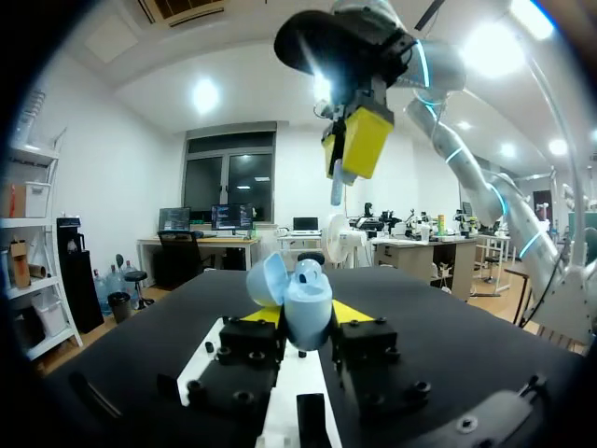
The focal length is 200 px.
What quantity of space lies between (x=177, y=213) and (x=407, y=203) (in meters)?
3.310

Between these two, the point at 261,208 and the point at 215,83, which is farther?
the point at 261,208

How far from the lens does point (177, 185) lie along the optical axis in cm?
267.1

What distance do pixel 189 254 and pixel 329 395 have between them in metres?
1.768

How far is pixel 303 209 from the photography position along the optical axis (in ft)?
8.989

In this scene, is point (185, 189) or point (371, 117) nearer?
point (371, 117)

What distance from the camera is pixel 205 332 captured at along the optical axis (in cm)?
24.4

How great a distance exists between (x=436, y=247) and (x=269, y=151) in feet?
8.395

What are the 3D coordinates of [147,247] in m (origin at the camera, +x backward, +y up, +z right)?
(-1.975, -0.264, -2.127)

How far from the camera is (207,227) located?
2.328 m

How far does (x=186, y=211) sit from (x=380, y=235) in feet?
7.826

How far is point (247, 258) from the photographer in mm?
1973

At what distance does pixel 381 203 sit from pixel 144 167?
3.398 metres

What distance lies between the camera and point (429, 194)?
2.708 metres

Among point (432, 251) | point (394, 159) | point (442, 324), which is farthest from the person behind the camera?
point (394, 159)

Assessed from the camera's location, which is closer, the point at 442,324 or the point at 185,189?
the point at 442,324

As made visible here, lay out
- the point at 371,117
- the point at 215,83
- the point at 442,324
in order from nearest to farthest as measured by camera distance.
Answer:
the point at 371,117
the point at 442,324
the point at 215,83

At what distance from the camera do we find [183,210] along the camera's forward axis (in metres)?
2.271

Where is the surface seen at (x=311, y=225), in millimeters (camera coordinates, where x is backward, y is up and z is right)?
(-2508, 34, 51)

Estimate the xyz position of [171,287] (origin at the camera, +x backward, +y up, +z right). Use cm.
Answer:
(-199.7, -75.7, -174.5)

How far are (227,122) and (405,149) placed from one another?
2.829 meters

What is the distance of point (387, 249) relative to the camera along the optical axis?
1526 millimetres

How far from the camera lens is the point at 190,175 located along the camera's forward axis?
2751mm
